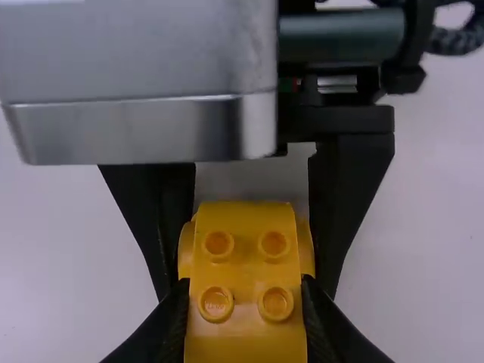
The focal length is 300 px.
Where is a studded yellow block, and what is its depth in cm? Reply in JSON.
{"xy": [246, 252], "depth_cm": 9.0}
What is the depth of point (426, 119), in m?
0.19
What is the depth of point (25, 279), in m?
0.15
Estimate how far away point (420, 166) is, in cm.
16.9
